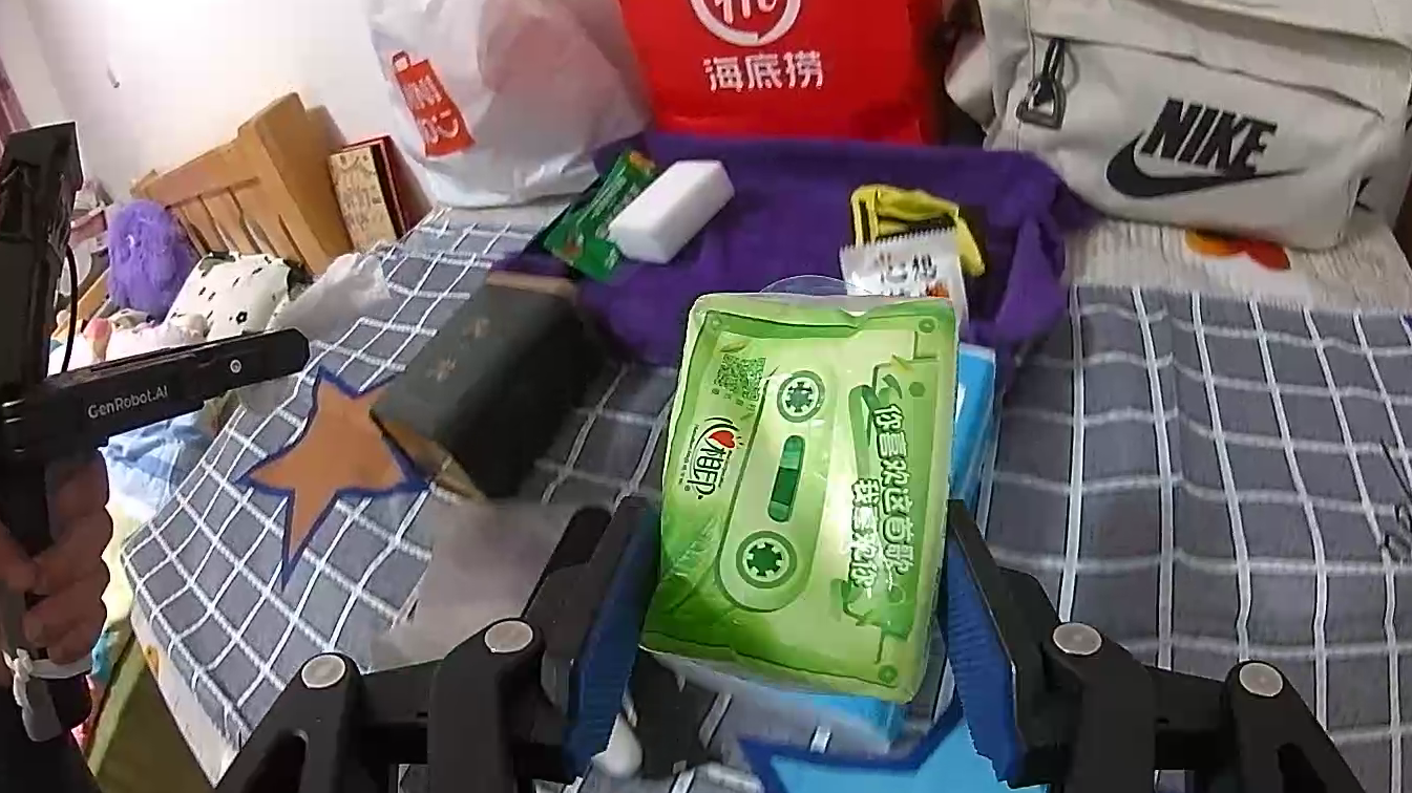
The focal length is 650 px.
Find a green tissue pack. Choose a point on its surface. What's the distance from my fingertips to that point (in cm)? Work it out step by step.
Where the fingertips would meet: at (799, 527), depth ≈ 12.9 cm
Green tissue pack: at (806, 470), depth ≈ 10.6 cm
Forward = object depth − fingertip depth = 10.6 − 12.9 = -2.3 cm
Right of the fingertips ≈ 0.1 cm
Down from the fingertips ≈ -1.6 cm
Total distance = √(forward² + right² + down²) = √((-2.3)² + 0.1² + (-1.6)²) = 2.8 cm
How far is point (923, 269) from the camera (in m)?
0.344
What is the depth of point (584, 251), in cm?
44.1
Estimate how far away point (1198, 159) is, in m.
0.347
